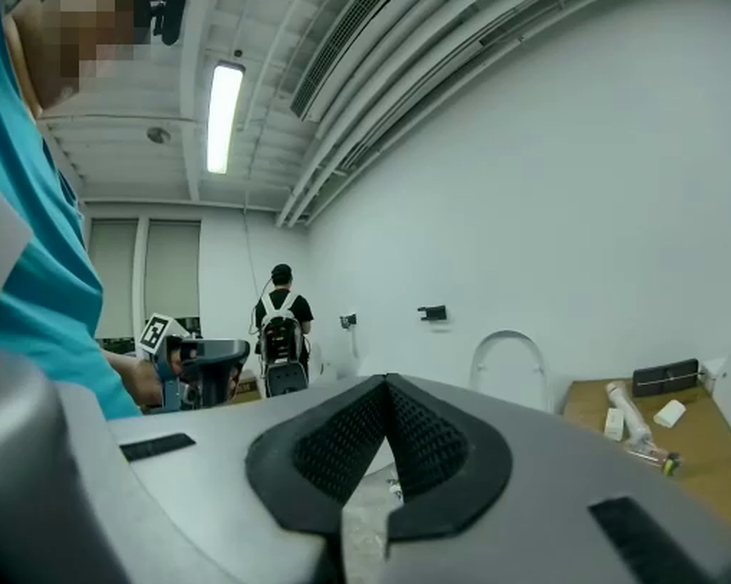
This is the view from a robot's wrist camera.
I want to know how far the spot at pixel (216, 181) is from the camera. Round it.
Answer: about 7 feet
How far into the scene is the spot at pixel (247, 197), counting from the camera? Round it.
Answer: about 9 feet
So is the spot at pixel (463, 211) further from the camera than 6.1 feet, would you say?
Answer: nope
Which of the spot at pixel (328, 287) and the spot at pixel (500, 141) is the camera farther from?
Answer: the spot at pixel (328, 287)
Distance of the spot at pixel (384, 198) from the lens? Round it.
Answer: about 6 feet
